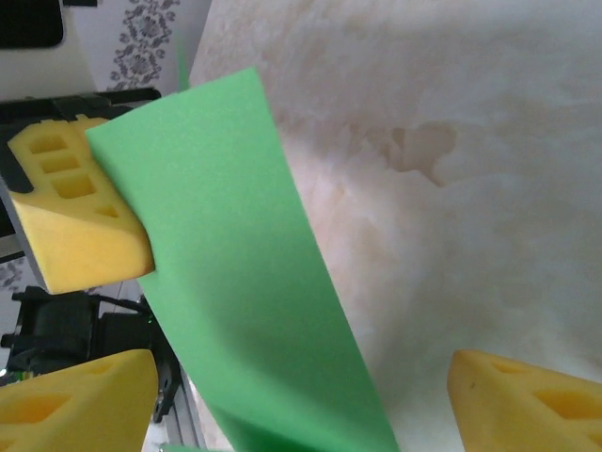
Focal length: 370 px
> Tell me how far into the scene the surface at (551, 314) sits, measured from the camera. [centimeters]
Close to 11.6 centimeters.
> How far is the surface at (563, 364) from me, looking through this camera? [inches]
The surface at (563, 364) sits about 4.4 inches away.
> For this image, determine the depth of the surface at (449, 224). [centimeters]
It's 15.3 centimeters away.
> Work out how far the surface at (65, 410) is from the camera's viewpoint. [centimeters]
Roughly 6.4 centimeters.
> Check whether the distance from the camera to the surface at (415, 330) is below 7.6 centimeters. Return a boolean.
false
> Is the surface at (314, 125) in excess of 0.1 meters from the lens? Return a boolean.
true
